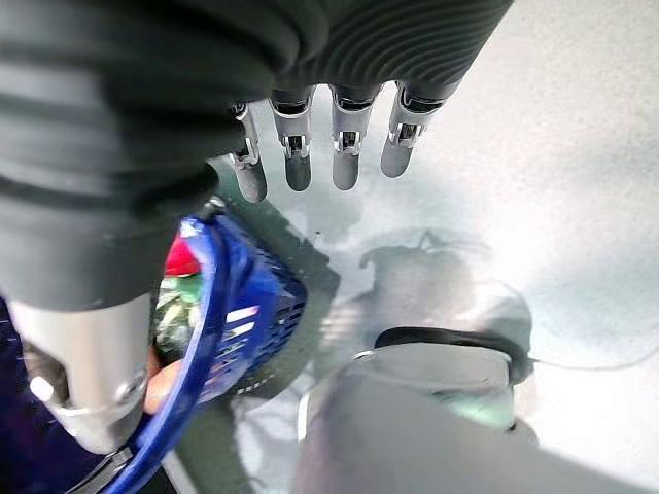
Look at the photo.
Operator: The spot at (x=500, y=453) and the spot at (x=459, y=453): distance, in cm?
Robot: roughly 1.8 centimetres
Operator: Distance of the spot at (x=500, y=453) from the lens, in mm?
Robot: roughly 122 millimetres
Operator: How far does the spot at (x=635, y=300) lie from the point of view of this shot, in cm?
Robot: roughly 44.2 centimetres
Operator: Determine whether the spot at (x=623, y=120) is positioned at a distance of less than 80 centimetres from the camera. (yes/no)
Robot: yes
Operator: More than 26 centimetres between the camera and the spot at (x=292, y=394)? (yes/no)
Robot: yes
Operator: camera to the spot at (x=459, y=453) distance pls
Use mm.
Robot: roughly 118 millimetres
